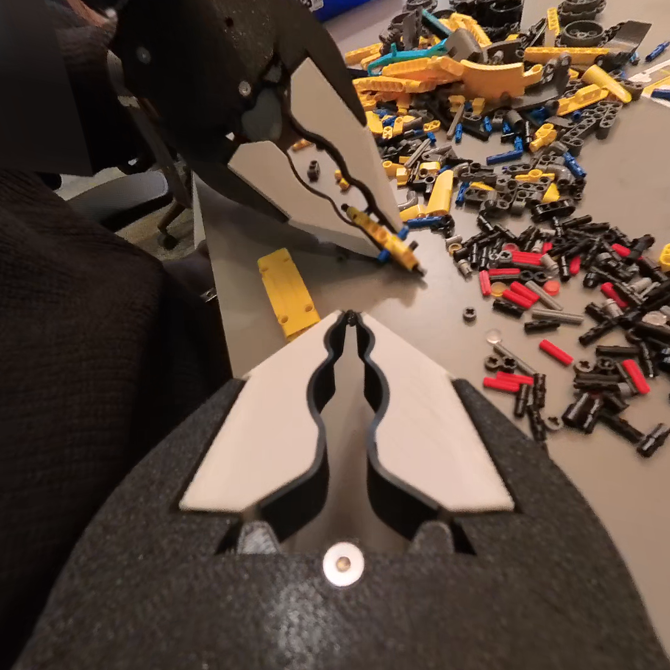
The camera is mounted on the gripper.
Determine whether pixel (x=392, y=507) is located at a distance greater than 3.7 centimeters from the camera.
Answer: yes
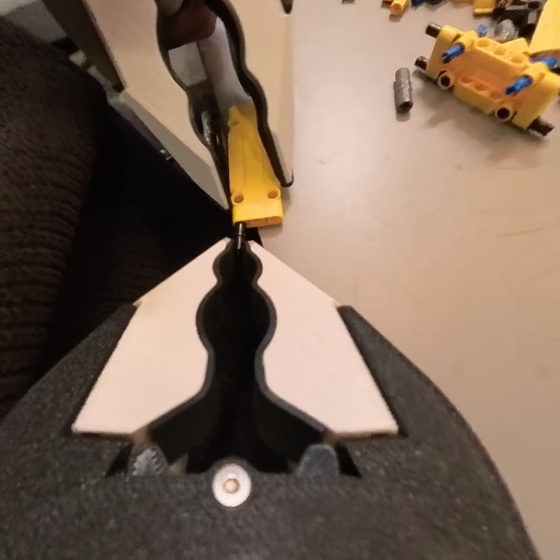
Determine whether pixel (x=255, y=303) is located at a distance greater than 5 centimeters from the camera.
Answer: yes
